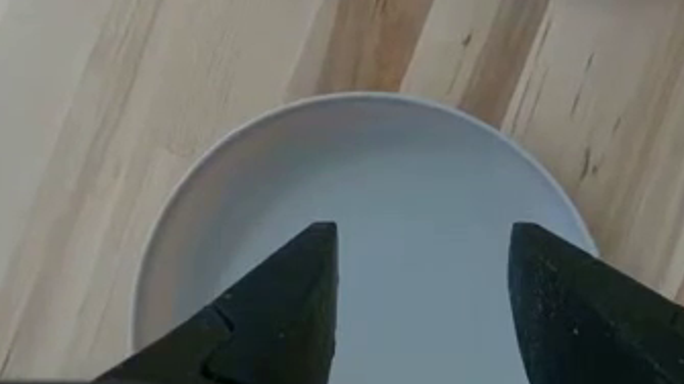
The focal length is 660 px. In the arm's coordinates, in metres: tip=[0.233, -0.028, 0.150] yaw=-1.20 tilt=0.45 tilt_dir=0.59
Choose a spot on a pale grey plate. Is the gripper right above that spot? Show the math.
Pale grey plate: pixel (368, 225)
Going straight down, the gripper lands at: (439, 219)
Gap right in the image ≈ -0.029 m
Gap up in the image ≈ -0.003 m
Image right, in the arm's axes = (cos(yaw), sin(yaw)) = (cos(-1.20), sin(-1.20)) = (0.362, -0.932)
Image up, in the arm's axes = (-sin(yaw), cos(yaw)) = (0.932, 0.362)
Move = gap right * image right + gap up * image up = -0.029 * (0.362, -0.932) + (-0.003) * (0.932, 0.362) = (-0.013, 0.026) m
Goal = tip + move = (0.233, -0.028) + (-0.013, 0.026) = (0.220, -0.002) m
Length of the move = sqrt((-0.013)^2 + 0.026^2) = 0.029 m
Lined up (within 0.02 m)? 0.029 >= 0.02, so no
